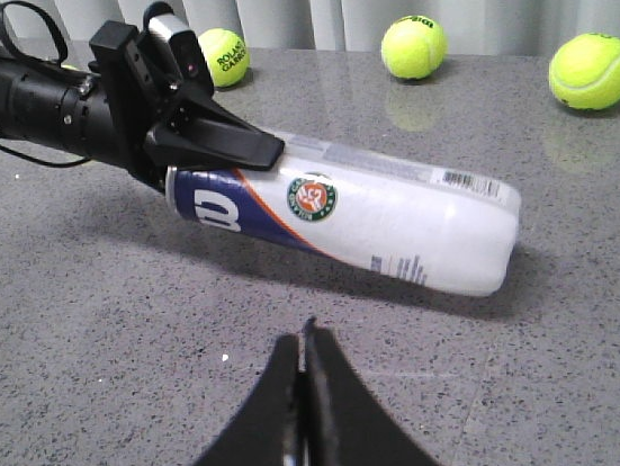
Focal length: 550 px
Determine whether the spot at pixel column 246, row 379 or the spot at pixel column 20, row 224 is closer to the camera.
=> spot at pixel column 246, row 379
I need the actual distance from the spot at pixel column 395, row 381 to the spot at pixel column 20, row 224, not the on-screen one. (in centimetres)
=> 37.8
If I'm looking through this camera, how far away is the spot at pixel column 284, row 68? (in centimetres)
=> 70.9
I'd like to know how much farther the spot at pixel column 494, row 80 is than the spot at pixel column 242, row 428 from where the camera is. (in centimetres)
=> 50.9
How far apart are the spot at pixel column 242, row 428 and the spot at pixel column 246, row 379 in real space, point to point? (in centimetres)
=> 26.5
